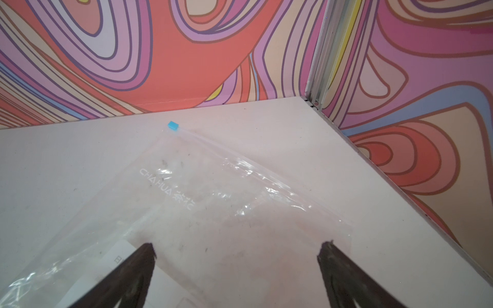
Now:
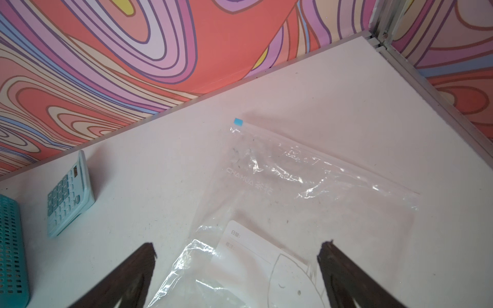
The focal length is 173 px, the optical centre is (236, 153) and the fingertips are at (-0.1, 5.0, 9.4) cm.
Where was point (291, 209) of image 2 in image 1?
[214, 233]
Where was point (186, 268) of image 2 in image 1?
out of view
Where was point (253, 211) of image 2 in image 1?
[161, 233]
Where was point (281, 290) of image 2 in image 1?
out of view
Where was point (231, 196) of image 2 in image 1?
[135, 208]
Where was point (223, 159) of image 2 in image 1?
[140, 159]
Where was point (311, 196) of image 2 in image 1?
[242, 217]
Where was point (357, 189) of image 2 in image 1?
[291, 210]
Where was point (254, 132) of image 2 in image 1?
[189, 138]
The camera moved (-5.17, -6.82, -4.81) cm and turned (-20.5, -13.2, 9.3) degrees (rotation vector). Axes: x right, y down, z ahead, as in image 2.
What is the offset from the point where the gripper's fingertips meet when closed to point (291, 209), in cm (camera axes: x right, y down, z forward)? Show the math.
Match in image 1: (214, 233)
Lens distortion: small
With the camera's turn undone = (214, 233) rotated by (20.5, 13.2, -9.3) degrees = (262, 165)
Shift in y = 165 - 209 = -44 px
Pixels from centre = 165 - 153 = 12 px
Depth = (focal length * move down - pixels from centre * move ahead) / shift = (173 * (-6.82) - 12 * (-4.81)) / (-44) = (-1179.86 - (-57.72)) / (-44) = -1122.14 / (-44) = 25.5 cm
Right of the camera ≈ 8.1 cm
Down from the camera ≈ 7.8 cm
Offset = (right, down, depth) - fingertips = (8.1, 7.8, 25.5) - (-0.1, 5.0, 9.4) = (8.2, 2.8, 16.1) cm
Would closing now pinch that exact spot? no
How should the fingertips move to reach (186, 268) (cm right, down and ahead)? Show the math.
Match in image 1: out of view, so can't triangulate
Depth by eye ≈ 26.0 cm
Right of the camera ≈ -7.5 cm
Down from the camera ≈ 16.3 cm
Offset = (right, down, depth) - fingertips = (-7.5, 16.3, 26.0) - (-0.1, 5.0, 9.4) = (-7.4, 11.3, 16.6) cm
Would closing now pinch that exact spot? no
